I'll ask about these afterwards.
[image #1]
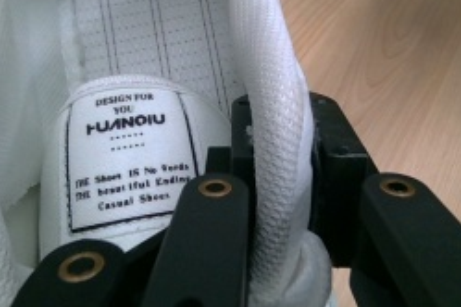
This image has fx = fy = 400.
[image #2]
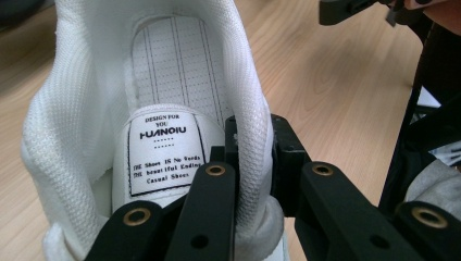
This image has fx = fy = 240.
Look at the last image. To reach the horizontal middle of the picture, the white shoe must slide right.
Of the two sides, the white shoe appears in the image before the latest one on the left.
